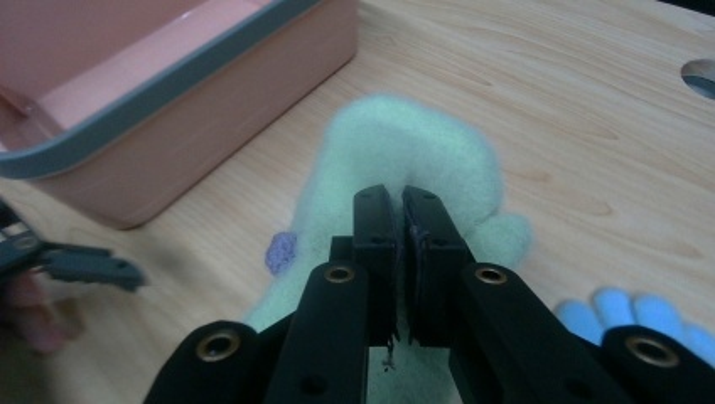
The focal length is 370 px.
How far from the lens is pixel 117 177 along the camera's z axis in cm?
20.0

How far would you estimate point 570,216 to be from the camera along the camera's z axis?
0.758 feet

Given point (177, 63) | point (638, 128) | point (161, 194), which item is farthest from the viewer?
point (638, 128)

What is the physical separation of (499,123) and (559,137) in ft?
0.14

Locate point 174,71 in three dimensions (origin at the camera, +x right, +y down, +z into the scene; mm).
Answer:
(-93, -67, 187)

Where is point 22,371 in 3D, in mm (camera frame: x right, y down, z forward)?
(-181, 92, 198)

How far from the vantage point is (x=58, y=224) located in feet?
0.80

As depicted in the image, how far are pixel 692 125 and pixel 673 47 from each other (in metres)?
0.09

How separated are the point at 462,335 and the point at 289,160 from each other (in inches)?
8.42

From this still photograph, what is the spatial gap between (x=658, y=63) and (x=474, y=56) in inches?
5.83

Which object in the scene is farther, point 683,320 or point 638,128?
point 638,128

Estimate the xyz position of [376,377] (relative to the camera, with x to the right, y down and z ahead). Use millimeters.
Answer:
(4, 37, 77)

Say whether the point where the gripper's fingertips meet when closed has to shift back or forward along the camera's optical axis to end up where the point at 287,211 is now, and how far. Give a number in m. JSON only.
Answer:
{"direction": "forward", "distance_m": 0.130}

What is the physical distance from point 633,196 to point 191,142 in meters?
0.28

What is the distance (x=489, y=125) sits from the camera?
273 millimetres

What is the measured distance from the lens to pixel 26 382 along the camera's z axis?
19.5cm

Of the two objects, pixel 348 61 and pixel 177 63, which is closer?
pixel 177 63

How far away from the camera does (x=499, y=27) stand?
332 mm

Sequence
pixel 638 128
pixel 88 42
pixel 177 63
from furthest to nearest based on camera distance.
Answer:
pixel 88 42 → pixel 638 128 → pixel 177 63

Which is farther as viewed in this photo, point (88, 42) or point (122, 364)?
point (88, 42)

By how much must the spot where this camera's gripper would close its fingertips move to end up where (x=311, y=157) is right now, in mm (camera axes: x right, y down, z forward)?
(-42, -38, 152)

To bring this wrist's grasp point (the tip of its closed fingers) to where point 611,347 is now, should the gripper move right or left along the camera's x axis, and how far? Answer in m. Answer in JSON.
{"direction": "right", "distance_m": 0.029}

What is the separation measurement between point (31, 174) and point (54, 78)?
0.19m

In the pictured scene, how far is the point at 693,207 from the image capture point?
230 mm

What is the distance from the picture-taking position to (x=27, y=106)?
0.29 m

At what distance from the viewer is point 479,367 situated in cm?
6.2

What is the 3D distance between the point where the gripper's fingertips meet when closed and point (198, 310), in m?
0.15
